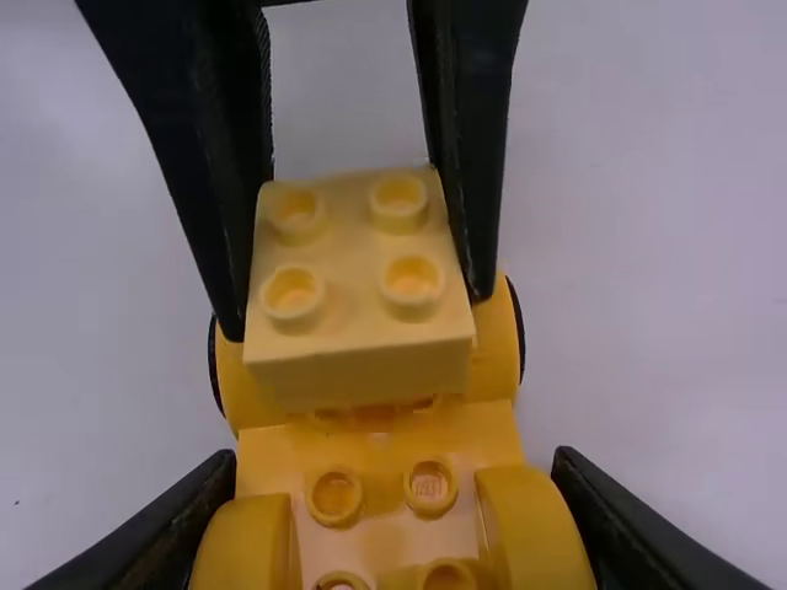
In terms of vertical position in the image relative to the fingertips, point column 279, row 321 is further up.
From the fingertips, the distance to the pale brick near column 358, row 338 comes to 3.9 cm.
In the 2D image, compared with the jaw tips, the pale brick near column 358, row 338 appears higher.
